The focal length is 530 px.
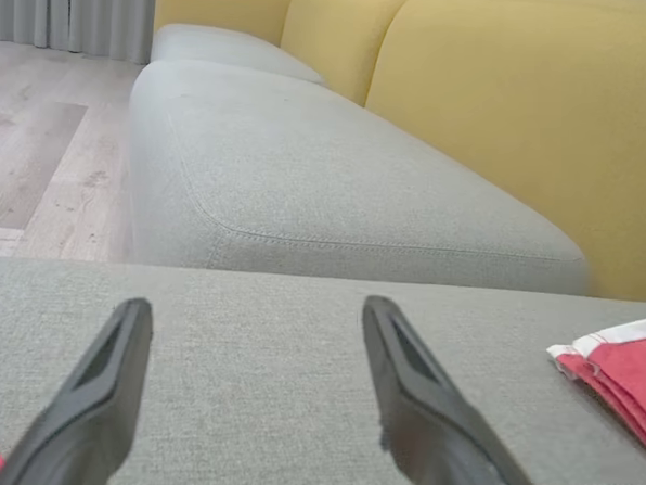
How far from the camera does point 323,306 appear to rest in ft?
1.160

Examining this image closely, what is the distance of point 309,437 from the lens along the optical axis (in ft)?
0.745

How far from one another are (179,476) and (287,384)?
0.078 meters

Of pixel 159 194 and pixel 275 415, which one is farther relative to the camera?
pixel 159 194

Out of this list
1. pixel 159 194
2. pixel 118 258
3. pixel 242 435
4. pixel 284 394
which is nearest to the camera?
pixel 242 435

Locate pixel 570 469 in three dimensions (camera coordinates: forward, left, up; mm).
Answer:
(252, -114, -105)

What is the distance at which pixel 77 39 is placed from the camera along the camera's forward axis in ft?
10.397

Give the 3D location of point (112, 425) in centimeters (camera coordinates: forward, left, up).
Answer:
(7.4, 3.1, -2.7)

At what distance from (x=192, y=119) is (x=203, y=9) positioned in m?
2.029

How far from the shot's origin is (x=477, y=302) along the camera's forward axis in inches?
16.68

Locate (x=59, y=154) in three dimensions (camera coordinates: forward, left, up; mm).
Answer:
(1523, 790, 266)

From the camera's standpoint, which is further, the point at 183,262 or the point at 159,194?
the point at 159,194

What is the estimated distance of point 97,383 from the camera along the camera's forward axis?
3.00 inches

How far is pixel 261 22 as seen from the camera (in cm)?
262.3

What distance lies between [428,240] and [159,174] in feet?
1.263

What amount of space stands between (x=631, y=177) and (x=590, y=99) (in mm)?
154

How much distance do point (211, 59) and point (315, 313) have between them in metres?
1.497

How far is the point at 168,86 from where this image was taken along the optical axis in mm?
1088

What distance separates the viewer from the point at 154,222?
686 mm

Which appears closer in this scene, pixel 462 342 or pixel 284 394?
pixel 284 394

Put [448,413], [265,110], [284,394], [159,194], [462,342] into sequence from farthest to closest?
1. [265,110]
2. [159,194]
3. [462,342]
4. [284,394]
5. [448,413]

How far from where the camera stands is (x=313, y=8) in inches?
87.98

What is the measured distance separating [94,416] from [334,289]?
321mm
